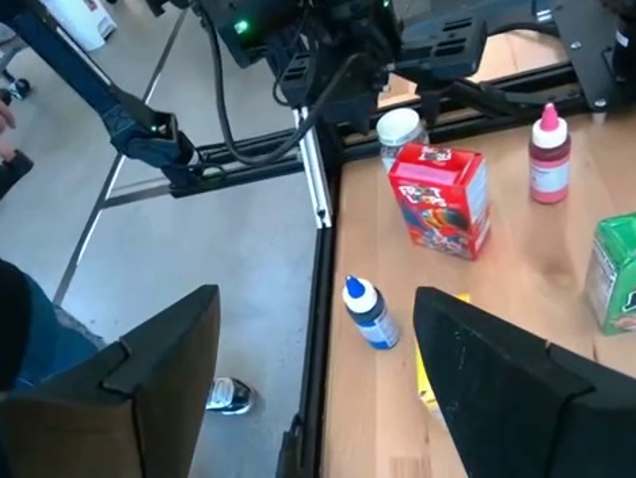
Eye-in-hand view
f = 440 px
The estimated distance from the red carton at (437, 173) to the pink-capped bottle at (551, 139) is 0.112 m.
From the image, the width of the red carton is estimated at 0.081 m.
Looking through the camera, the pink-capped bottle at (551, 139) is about 0.394 m away.
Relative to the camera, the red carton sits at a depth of 0.385 m.
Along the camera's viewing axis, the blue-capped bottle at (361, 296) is 0.378 m out.
